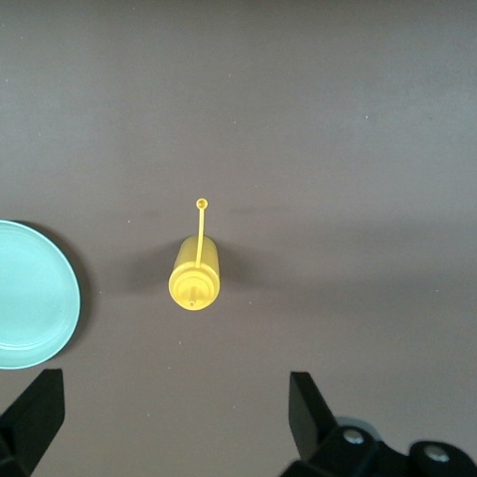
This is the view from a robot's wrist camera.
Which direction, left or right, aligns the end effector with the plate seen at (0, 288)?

left

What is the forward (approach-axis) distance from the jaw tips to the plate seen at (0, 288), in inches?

13.3

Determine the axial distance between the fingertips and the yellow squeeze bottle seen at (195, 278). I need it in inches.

7.2

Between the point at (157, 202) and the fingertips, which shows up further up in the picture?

the point at (157, 202)

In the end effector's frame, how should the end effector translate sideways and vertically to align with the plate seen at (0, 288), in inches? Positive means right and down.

(-10.0, 1.7)

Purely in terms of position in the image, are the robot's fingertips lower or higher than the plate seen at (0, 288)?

lower

